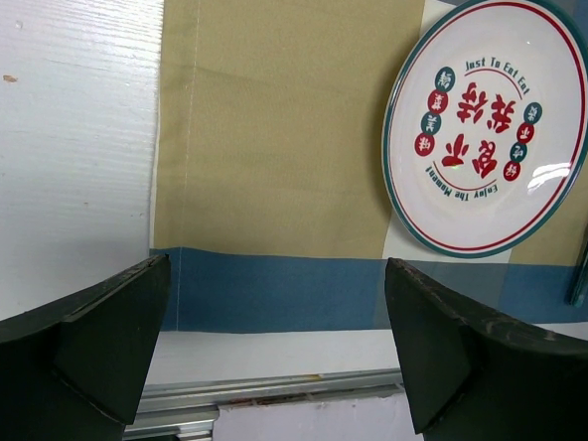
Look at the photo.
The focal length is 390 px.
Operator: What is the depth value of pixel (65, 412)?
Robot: 3.2 inches.
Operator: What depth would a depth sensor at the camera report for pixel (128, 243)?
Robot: 10.1 inches.
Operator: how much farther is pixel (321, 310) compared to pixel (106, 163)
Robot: 3.0 inches.
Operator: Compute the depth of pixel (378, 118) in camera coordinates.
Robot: 11.3 inches.
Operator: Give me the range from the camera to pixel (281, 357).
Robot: 12.6 inches.
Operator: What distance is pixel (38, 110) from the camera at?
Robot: 8.7 inches.
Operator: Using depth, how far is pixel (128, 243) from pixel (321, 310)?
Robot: 6.1 inches.
